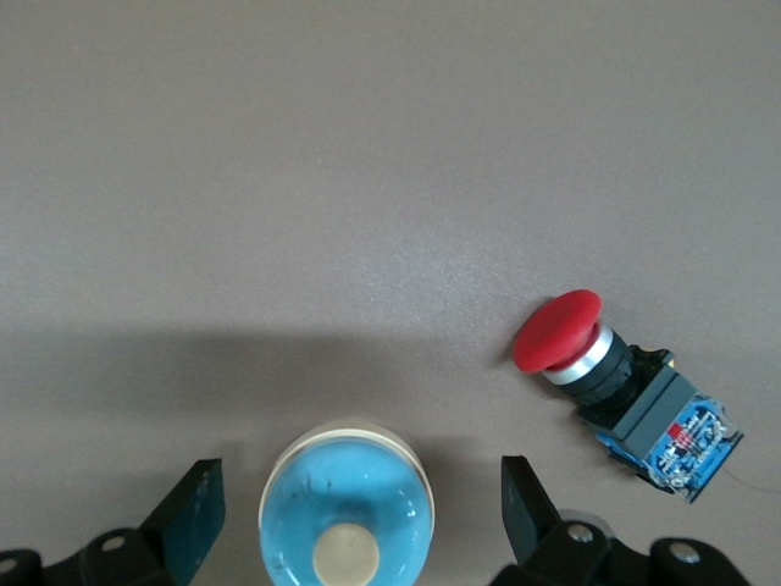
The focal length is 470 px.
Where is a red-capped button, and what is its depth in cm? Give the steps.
Location: (554, 336)
Edges: (514, 359), (601, 306)
Size in pixels = sqrt((601 - 514)**2 + (359 - 306)**2) = 102 px
True size ~ 3.6 cm
Depth = focal length * true size / size in pixels = 470 * 3.6 / 102 = 16.6 cm
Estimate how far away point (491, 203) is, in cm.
19.3
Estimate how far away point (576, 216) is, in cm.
19.6
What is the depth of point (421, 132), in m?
0.193
